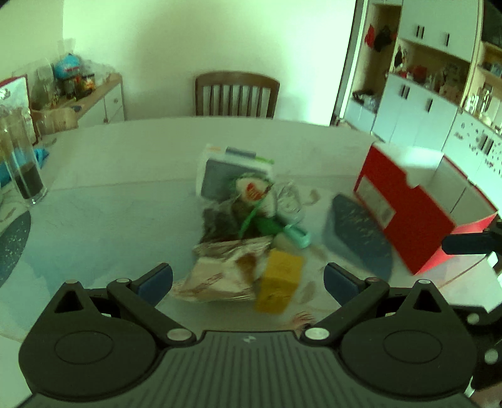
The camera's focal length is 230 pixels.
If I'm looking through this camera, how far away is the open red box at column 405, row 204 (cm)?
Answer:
29.6
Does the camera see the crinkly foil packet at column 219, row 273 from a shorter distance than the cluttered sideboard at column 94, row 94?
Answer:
yes
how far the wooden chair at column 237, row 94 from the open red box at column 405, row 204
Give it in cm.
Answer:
114.7
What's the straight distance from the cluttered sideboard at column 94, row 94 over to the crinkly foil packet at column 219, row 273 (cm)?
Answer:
100.7
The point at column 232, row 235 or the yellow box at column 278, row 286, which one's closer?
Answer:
yellow box at column 278, row 286
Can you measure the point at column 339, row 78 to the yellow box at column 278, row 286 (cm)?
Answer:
148.8
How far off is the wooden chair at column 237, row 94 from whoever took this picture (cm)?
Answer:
120.2
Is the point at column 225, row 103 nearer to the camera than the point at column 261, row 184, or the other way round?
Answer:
point at column 261, row 184
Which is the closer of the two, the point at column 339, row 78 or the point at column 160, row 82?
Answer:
point at column 160, row 82
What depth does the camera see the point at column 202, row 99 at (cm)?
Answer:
113.6
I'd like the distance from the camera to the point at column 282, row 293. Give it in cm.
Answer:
20.4
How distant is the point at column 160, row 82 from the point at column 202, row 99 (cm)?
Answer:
25.1
